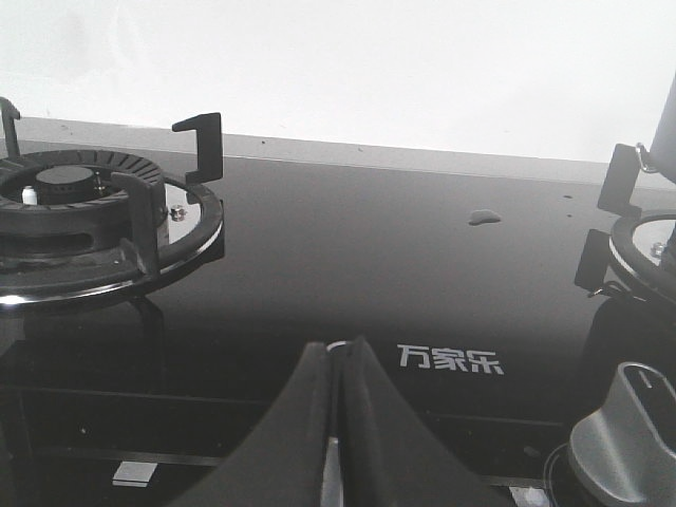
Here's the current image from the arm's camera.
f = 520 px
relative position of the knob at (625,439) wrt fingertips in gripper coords 10 cm to the right, then 6 cm down, then 4 cm forward.
